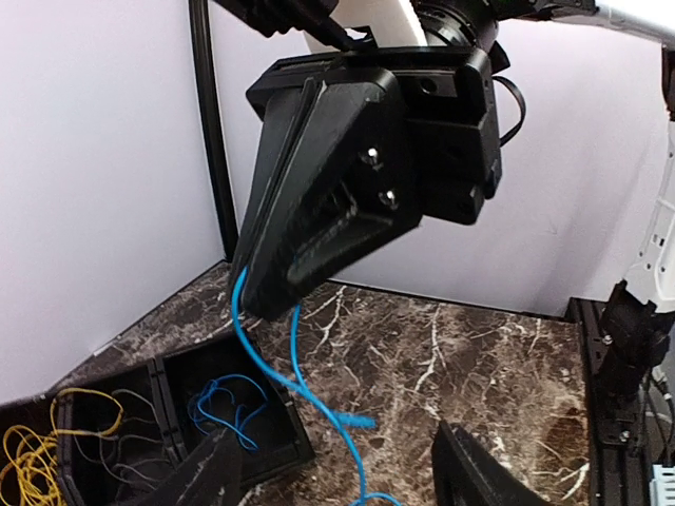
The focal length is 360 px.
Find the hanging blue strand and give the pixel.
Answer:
(316, 406)

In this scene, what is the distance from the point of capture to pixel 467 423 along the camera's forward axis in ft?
1.184

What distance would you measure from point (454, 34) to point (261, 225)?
0.121 metres

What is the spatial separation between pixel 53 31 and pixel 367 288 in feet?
2.297

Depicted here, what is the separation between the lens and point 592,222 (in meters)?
0.476

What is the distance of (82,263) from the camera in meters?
0.503

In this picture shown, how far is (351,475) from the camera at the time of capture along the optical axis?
1.049 ft

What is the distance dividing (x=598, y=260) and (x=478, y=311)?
0.236 m

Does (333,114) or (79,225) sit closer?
(333,114)

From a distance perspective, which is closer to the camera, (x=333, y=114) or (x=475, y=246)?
(x=333, y=114)

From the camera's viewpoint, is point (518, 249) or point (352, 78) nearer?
point (352, 78)

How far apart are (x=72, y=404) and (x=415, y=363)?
0.428 m

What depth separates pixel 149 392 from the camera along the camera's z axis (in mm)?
383

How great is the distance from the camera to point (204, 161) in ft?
2.398

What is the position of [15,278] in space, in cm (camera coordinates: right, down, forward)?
(-46.1, 3.6, 39.3)

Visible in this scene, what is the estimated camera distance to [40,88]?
37.8 centimetres

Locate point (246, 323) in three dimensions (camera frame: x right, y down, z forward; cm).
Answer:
(-13.3, 11.1, 57.1)

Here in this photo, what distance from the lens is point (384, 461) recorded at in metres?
0.331
